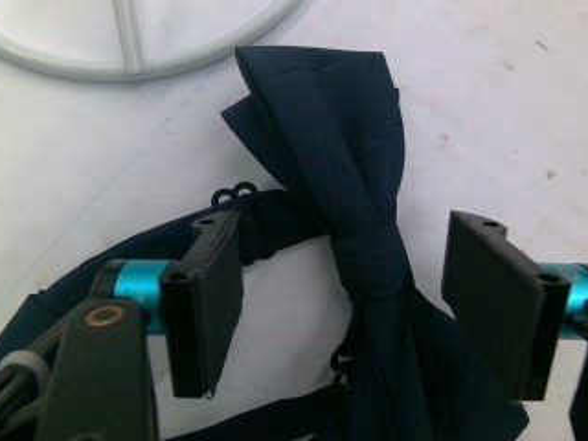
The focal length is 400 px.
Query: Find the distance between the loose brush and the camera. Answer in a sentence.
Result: I can't tell, because I don't see any loose brush.
